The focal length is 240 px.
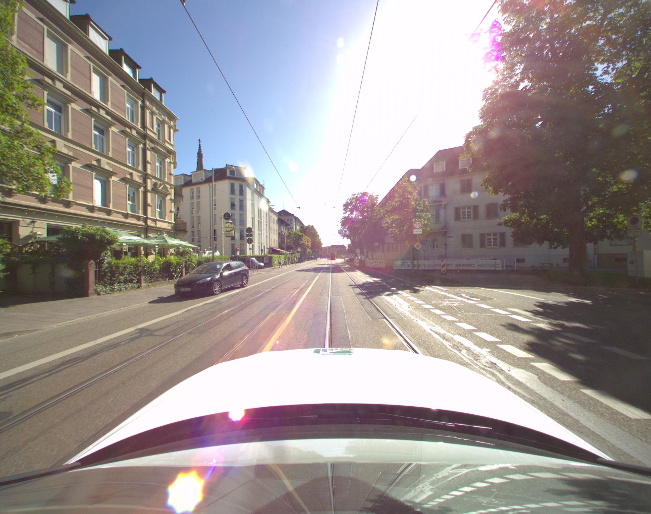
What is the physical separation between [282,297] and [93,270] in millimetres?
7757

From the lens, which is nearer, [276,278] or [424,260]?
[276,278]

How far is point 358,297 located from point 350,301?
95 centimetres

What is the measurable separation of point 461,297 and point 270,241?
56.3 metres

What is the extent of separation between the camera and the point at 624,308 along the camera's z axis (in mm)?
6753

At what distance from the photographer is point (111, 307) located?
27.6ft

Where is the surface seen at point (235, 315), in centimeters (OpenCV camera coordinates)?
(-254, 160, 655)

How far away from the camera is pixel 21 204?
12.4 meters

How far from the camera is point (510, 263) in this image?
88.7 feet

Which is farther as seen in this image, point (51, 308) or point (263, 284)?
point (263, 284)

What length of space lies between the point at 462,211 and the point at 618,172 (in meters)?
18.7

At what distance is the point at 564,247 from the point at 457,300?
9.83 m

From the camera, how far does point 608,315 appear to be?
19.7ft

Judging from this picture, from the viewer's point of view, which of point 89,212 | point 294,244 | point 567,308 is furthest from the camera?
point 294,244

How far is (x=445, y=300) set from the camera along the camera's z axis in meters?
8.24

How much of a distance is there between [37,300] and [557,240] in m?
24.0

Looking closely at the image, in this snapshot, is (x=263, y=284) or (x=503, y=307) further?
(x=263, y=284)

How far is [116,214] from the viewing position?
17.8 meters

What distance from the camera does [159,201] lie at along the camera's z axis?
22.8 meters

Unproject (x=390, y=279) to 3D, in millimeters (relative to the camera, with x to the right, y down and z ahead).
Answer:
(3869, 1536, 15509)

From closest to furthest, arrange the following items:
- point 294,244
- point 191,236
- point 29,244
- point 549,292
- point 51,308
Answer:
point 51,308, point 549,292, point 29,244, point 191,236, point 294,244

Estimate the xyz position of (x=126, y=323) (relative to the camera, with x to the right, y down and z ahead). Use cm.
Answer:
(-520, 171, 624)

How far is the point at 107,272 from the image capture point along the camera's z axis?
10.5 m
